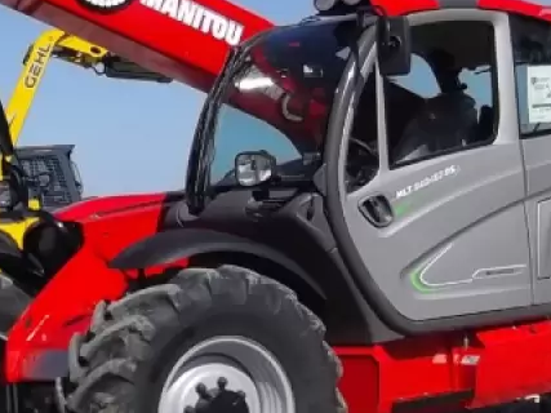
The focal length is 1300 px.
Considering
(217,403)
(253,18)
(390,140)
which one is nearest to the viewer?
(217,403)

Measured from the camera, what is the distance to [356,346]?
19.4 ft

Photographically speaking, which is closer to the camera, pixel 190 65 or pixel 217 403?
pixel 217 403

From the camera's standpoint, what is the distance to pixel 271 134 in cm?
625

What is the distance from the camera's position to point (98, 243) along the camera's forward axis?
6078 mm

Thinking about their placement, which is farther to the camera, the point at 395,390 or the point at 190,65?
the point at 190,65

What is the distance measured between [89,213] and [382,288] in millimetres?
1566

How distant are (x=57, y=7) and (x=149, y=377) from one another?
252 cm

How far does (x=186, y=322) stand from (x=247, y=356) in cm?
39

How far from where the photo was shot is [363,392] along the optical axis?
5902 millimetres

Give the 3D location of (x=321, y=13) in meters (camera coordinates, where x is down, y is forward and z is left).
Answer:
(-0.92, 6.28, -0.22)

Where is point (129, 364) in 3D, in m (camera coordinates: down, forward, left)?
(0.59, 4.87, 0.54)

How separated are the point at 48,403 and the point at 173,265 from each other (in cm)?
90

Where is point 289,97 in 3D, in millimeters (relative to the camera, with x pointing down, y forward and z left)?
(-520, 6263, -65)

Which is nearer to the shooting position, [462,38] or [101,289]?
[101,289]

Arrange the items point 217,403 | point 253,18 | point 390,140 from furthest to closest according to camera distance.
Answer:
point 253,18, point 390,140, point 217,403

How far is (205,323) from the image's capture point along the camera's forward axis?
16.7ft

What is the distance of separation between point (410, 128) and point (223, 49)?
4.66ft

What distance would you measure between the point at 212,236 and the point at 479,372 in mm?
1538

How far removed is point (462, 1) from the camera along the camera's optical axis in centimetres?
661

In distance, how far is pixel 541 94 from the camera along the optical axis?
691 centimetres

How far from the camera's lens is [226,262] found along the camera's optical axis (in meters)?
5.75

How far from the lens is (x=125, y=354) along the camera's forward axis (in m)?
4.89
